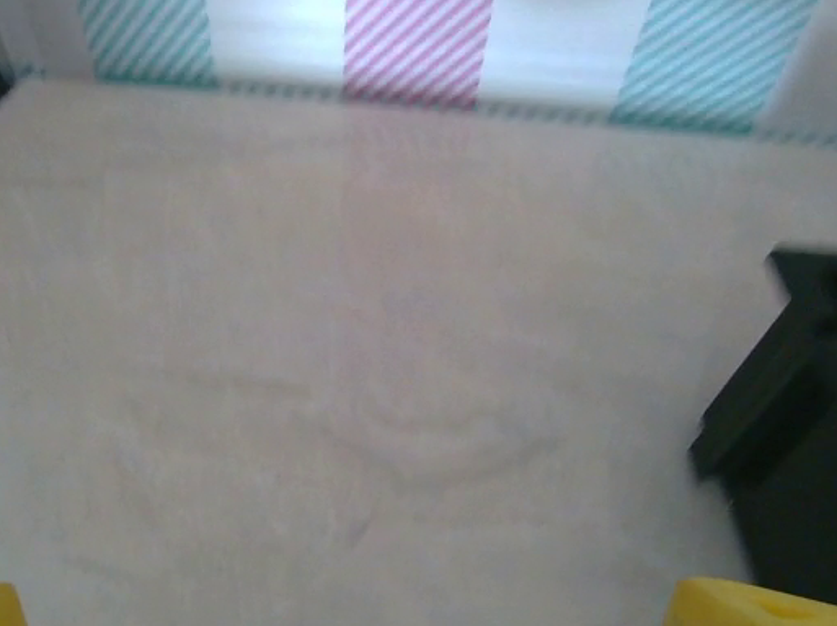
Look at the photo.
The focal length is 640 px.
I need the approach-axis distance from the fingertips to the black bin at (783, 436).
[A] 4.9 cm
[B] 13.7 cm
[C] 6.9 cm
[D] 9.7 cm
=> [D]
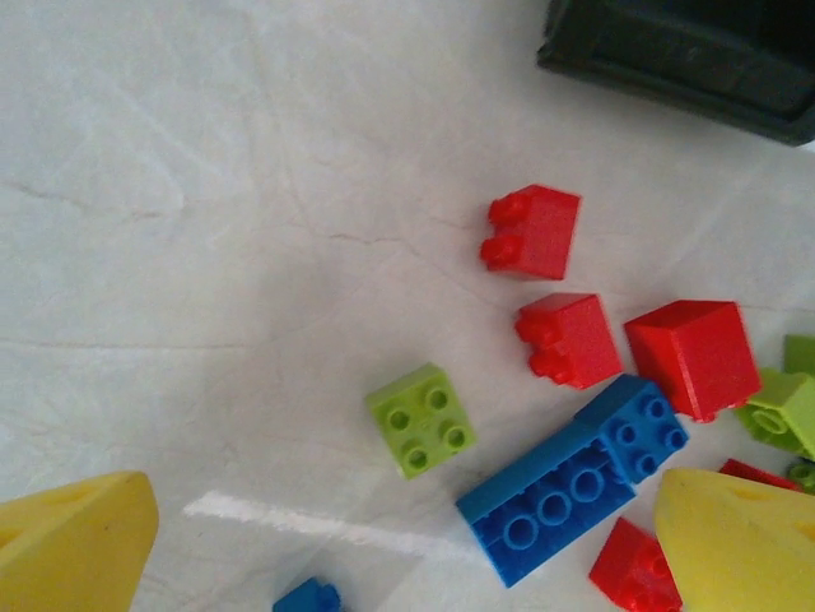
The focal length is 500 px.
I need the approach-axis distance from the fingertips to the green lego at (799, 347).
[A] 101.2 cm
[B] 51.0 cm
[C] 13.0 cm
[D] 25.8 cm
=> [C]
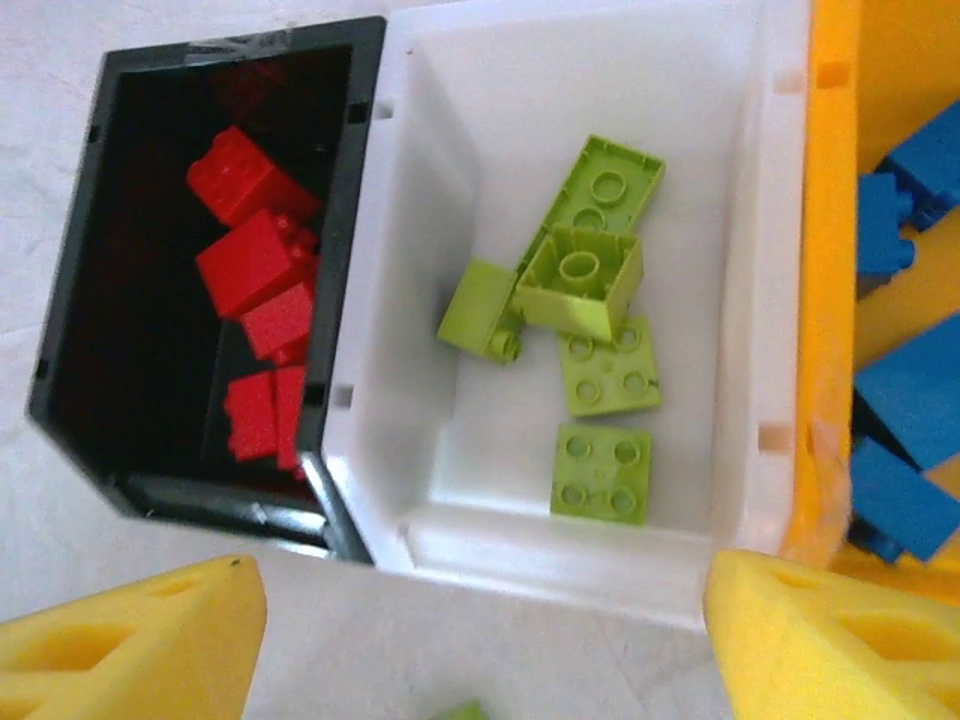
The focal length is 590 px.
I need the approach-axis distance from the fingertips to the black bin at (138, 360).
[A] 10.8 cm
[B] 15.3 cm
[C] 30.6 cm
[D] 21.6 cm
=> [B]
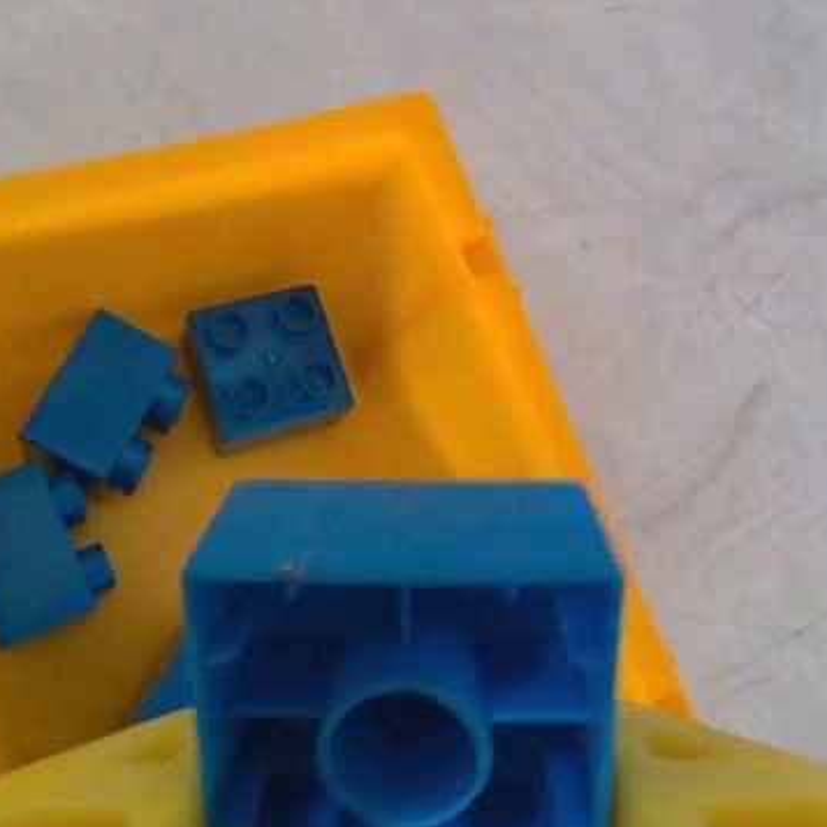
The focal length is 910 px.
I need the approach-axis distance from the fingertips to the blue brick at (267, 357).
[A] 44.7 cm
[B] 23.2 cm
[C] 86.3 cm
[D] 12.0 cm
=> [D]
